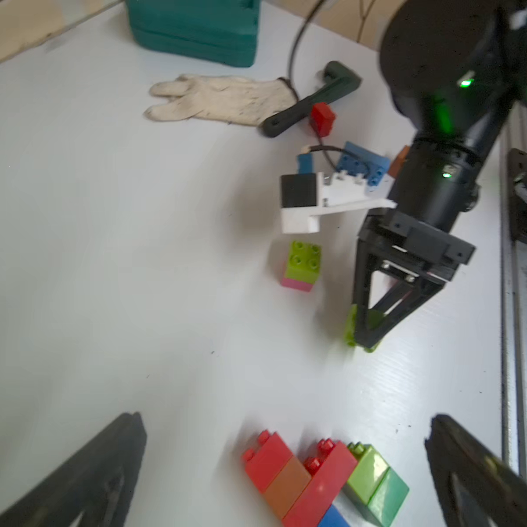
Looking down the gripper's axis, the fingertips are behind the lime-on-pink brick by 0.19m.
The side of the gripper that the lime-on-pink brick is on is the right.
